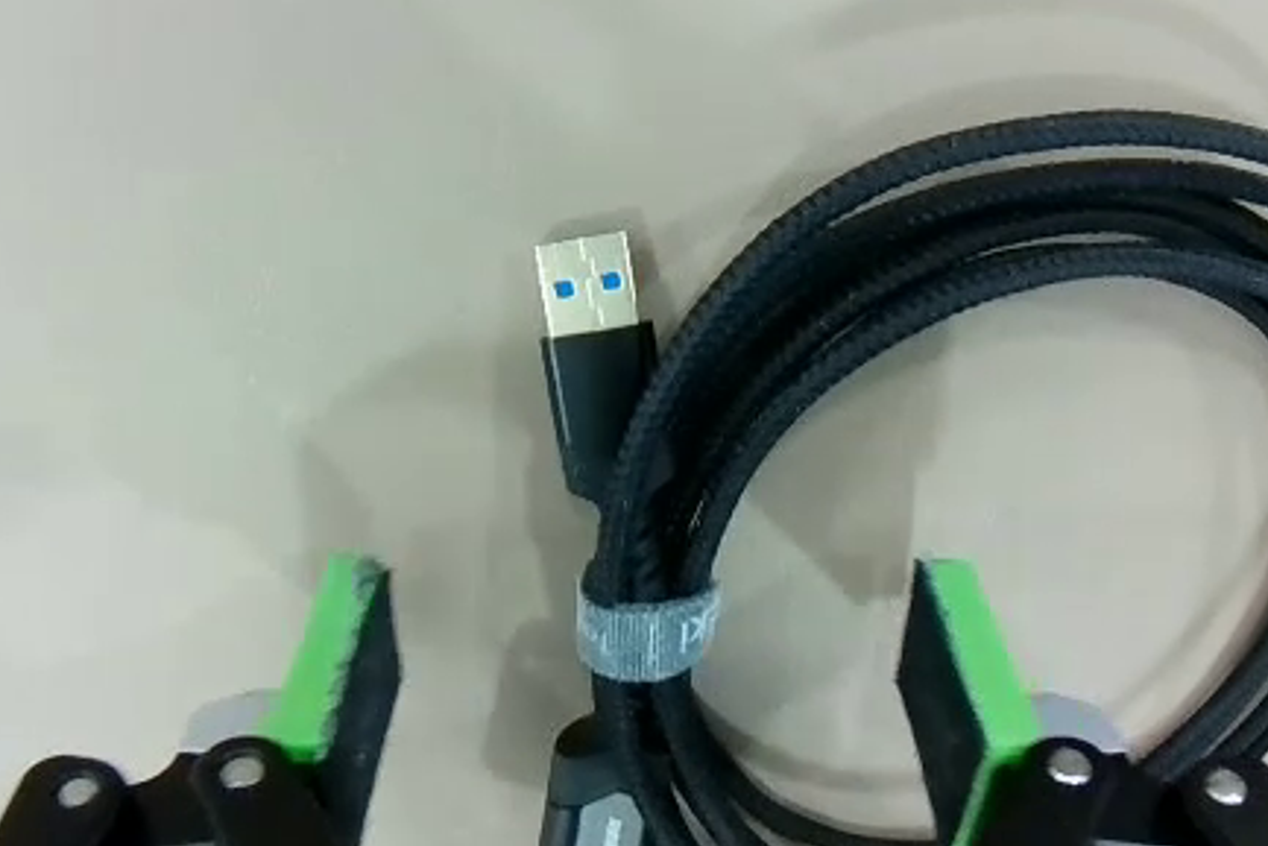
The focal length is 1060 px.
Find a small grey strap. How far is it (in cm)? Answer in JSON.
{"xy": [645, 642], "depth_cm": 13.5}
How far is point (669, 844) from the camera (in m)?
0.15
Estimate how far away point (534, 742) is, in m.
0.17
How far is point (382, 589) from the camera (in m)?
0.13
